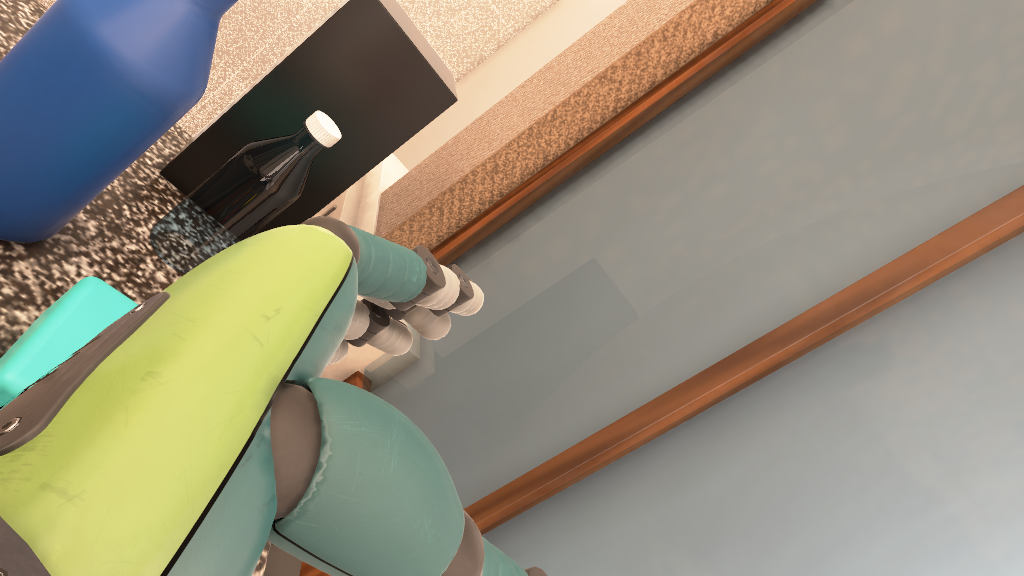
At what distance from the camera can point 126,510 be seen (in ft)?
0.218

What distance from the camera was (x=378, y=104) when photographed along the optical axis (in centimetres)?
70.4

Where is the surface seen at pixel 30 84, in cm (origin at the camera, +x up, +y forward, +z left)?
(14.9, 42.2, 35.3)

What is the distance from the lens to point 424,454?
10.6cm

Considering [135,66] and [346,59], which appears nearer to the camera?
[135,66]

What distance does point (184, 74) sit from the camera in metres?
0.450

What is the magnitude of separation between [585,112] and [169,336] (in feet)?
2.756

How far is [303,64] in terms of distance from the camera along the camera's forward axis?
0.668 m

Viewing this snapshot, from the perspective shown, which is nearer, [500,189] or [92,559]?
[92,559]

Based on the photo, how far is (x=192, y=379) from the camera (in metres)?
0.082

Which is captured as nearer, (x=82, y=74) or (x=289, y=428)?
(x=289, y=428)

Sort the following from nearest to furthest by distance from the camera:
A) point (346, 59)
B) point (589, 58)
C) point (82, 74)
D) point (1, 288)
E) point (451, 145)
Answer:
point (82, 74), point (1, 288), point (346, 59), point (589, 58), point (451, 145)

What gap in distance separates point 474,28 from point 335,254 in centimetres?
177.8

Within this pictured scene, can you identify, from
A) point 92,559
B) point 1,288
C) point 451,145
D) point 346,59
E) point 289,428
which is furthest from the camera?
point 451,145

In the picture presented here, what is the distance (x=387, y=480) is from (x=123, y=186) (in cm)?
71.2

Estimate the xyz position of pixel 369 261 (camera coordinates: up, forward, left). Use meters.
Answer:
(0.007, 0.147, 0.036)

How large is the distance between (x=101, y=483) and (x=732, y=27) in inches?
36.60

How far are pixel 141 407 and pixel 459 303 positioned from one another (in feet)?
0.438

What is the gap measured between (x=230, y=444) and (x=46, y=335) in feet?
1.429

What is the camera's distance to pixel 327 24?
64.9 cm

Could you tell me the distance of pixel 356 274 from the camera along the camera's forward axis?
0.426ft

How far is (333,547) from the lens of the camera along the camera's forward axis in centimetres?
9.5

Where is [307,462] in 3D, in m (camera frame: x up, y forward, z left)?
(-0.028, 0.091, 0.032)
